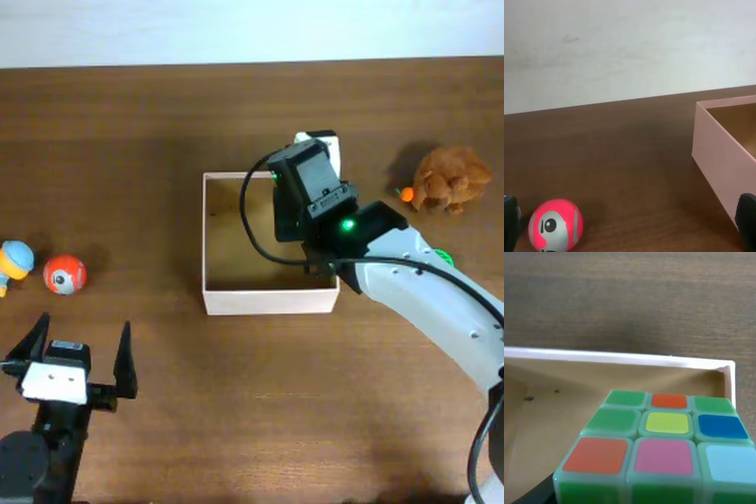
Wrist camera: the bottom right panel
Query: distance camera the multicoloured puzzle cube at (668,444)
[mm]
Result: The depth is 74 millimetres.
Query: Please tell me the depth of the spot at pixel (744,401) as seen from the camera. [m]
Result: Close to 0.221 metres.
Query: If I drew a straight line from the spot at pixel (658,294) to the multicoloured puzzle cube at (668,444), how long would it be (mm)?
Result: The distance is about 230 millimetres.
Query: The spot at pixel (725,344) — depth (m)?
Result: I'd say 0.240 metres.
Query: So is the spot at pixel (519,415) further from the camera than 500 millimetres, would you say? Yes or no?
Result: No
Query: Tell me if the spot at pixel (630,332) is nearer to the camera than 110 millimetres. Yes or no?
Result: No
